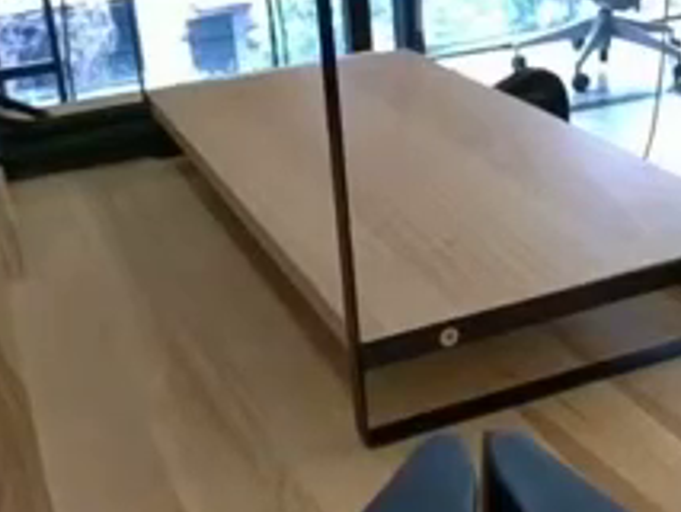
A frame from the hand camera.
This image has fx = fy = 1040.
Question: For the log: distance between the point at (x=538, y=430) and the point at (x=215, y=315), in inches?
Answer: 7 inches

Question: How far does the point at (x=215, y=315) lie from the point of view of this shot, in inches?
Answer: 20 inches

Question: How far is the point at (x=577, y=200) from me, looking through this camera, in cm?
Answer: 48 centimetres

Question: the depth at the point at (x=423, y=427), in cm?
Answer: 40 centimetres

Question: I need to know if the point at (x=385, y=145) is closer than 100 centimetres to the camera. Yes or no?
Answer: Yes

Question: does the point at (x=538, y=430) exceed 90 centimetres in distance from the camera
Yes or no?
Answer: No

